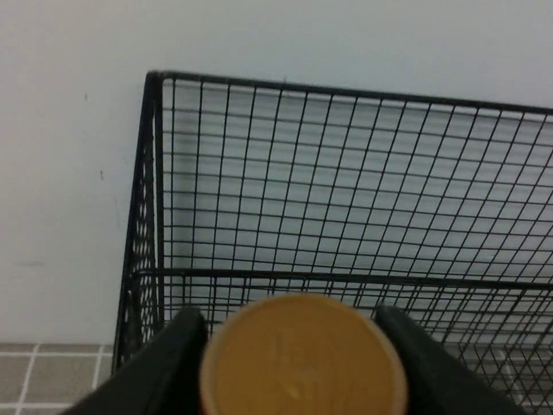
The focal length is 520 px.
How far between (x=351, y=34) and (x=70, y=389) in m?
0.330

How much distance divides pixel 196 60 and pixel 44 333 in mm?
271

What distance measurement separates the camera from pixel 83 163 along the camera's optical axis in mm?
303

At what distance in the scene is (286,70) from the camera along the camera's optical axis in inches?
10.71

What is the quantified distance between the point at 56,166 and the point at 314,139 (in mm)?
151

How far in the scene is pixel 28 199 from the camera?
319mm

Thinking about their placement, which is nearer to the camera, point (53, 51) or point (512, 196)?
point (53, 51)

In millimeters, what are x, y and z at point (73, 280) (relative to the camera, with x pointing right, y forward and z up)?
(-144, 371, -52)

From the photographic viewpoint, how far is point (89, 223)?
0.335m

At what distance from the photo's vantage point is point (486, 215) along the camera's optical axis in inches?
14.00

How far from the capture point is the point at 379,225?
0.347 metres

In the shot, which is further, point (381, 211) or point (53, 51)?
point (381, 211)

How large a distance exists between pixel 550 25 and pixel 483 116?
56 mm

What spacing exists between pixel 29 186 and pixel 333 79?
190 millimetres

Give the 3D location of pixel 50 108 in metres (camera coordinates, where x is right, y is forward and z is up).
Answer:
(-0.120, 0.279, 0.053)

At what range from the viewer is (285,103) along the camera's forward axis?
283 millimetres

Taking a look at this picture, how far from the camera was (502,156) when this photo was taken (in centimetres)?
31.9

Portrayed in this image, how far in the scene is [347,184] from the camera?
0.326 meters

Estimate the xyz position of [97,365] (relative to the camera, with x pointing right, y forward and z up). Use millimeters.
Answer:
(-144, 419, -127)

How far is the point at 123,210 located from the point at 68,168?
0.042 metres
